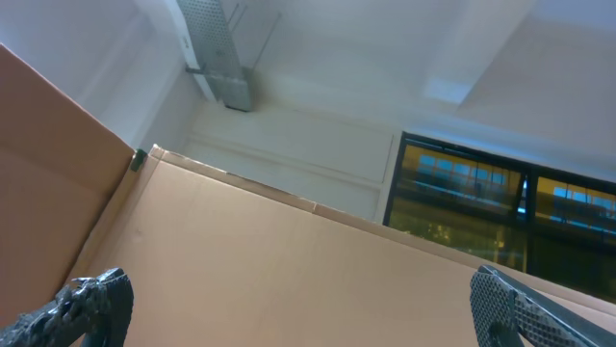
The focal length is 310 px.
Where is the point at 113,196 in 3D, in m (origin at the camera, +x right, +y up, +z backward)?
(-0.524, -0.058, -0.830)

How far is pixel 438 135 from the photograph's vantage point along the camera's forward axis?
2.809 metres

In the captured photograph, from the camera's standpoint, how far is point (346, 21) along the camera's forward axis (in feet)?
7.805

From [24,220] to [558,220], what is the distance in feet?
10.593

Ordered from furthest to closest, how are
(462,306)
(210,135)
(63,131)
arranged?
(210,135)
(462,306)
(63,131)

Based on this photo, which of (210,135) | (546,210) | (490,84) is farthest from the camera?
(210,135)

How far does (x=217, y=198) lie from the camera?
0.904m

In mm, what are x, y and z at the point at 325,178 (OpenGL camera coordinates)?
(155, -40, -2838)

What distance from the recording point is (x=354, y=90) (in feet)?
8.895

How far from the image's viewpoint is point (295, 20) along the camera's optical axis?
257.7cm

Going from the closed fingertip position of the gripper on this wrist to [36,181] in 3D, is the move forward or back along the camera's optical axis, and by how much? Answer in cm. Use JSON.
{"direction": "forward", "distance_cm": 52.5}

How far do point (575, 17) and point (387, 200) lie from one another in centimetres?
168.2

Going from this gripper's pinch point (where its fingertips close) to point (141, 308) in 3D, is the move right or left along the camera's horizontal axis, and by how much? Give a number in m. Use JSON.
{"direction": "left", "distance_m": 0.048}

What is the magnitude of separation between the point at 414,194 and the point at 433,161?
364 mm

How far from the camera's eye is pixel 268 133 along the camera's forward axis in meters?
3.053

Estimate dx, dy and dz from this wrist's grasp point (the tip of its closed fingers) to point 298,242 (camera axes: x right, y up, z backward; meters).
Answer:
(-0.026, -0.155, -0.772)

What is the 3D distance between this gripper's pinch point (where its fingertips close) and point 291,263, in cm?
77.9

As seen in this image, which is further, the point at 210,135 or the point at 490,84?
the point at 210,135

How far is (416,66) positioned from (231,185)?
2.064 m

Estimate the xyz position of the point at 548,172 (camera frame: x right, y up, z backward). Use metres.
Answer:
(2.050, 0.020, -2.646)

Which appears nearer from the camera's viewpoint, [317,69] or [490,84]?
[490,84]

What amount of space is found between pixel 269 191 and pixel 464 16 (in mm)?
1662

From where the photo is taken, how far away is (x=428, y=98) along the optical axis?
2.526 meters

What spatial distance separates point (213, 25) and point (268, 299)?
2147 millimetres

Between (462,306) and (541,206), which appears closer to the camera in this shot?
(462,306)

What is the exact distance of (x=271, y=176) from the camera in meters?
2.891

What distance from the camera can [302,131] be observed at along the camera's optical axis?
9.921 feet
